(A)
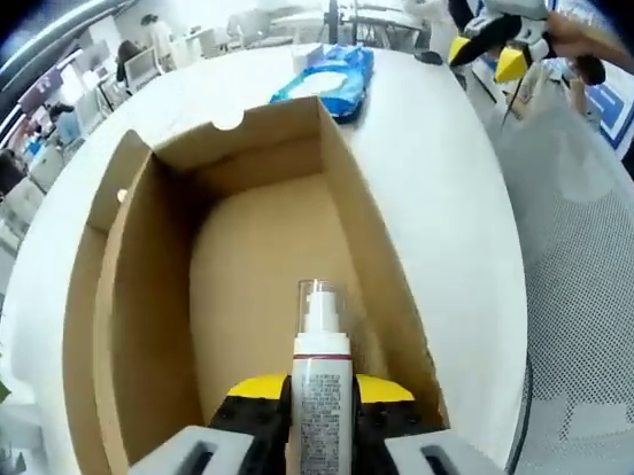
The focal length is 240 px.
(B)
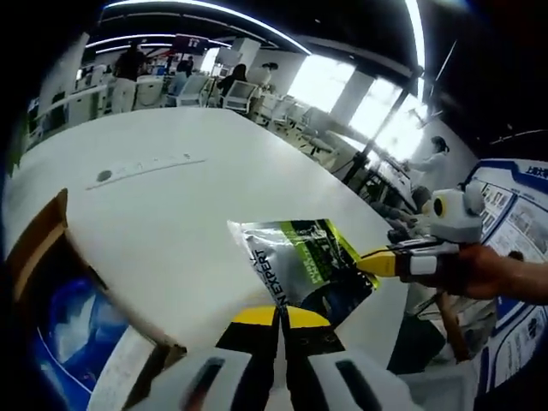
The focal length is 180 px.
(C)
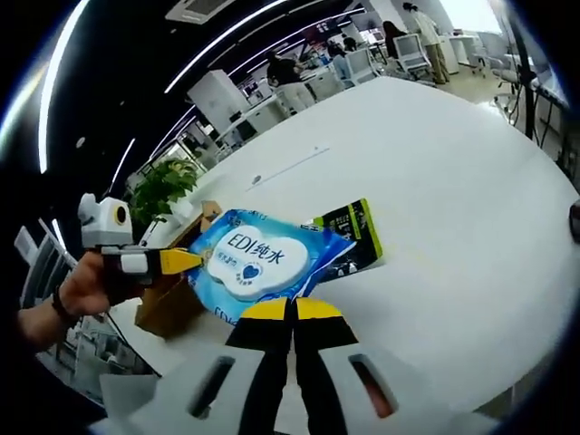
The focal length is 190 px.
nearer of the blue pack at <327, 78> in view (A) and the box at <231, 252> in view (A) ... the box
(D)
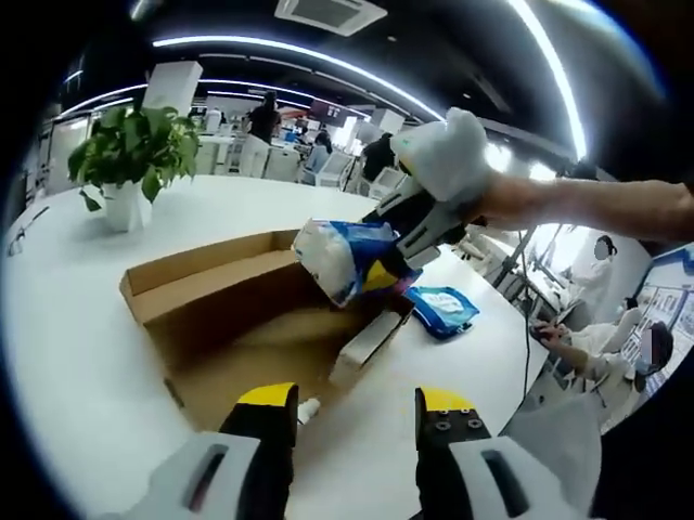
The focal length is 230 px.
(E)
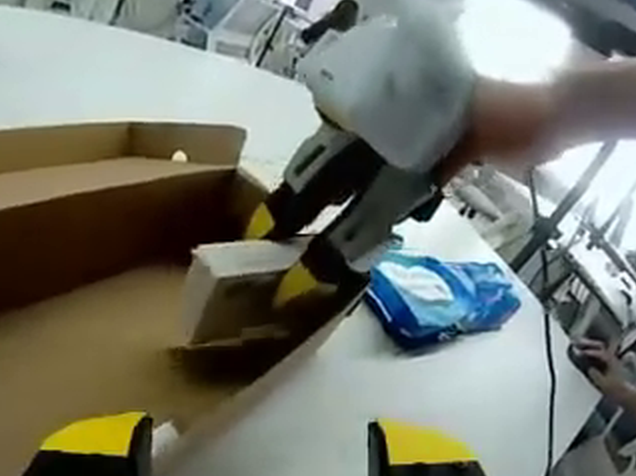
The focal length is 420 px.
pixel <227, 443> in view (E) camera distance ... 245 mm
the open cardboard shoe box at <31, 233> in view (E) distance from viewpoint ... 204 mm
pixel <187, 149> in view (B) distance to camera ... 399 mm
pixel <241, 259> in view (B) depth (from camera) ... 247 mm
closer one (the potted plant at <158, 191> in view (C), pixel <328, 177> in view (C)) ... pixel <328, 177> in view (C)
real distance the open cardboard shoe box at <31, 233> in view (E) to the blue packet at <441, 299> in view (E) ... 407 mm
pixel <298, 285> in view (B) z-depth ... 146 mm
